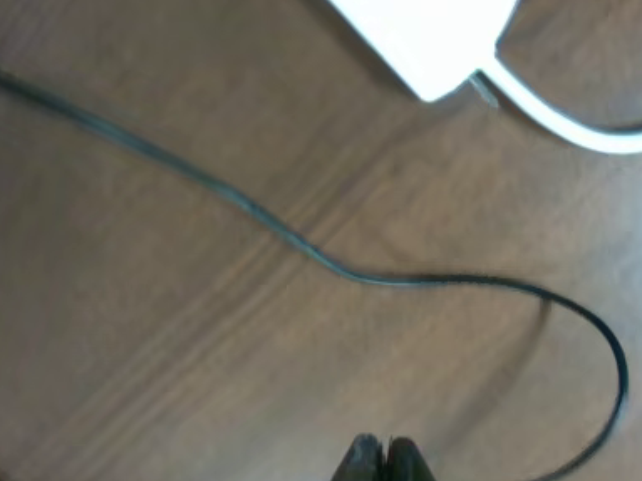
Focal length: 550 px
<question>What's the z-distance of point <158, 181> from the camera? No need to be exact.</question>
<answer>The depth is 30cm.</answer>
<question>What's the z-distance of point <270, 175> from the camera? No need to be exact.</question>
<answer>The depth is 29cm.</answer>
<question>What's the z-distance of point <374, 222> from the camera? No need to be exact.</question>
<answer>The depth is 28cm.</answer>
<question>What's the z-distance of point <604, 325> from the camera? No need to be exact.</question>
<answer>The depth is 27cm.</answer>
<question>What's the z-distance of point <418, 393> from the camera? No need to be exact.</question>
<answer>The depth is 29cm.</answer>
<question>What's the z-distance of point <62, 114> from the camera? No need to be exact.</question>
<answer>The depth is 31cm.</answer>
